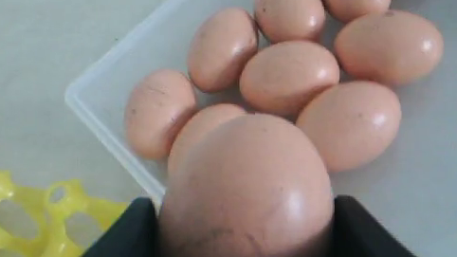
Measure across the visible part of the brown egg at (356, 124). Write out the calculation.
Real span ≈ 4.2 cm
Edge pixels: (330, 88), (379, 156)
Apparent span = √((379 - 330)² + (156 - 88)²) = 84 px
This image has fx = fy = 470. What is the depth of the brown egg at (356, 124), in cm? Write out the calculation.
Distance from the camera = focal length · real span / apparent span = 470 · 4.2 / 84 = 23.5 cm
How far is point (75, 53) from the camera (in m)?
0.371
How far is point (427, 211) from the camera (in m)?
0.246
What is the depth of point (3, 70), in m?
0.379
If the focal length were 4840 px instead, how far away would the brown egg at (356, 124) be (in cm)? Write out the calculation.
Distance from the camera = focal length · real span / apparent span = 4840 · 4.2 / 84 = 242.0 cm
